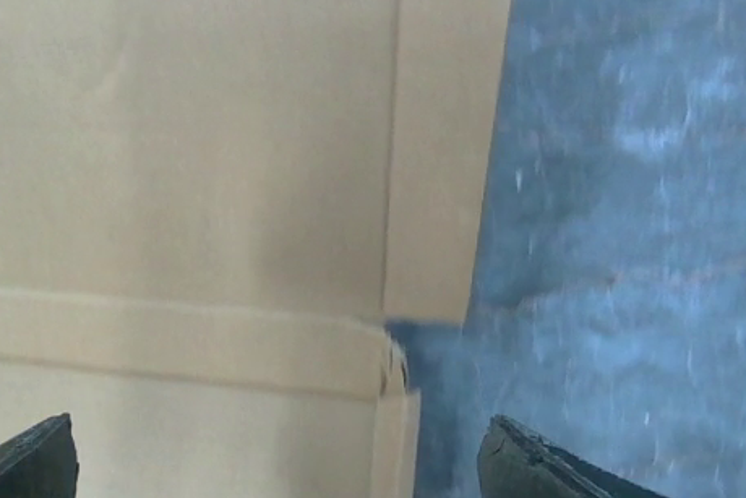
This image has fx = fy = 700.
Question: After spinning the image a half circle, would the lid at 188,130 lie right or left of centre?
Answer: right

Question: Panning which way, left or right, would bring the lid at 188,130 through the centre of the view before it exits?
Answer: left

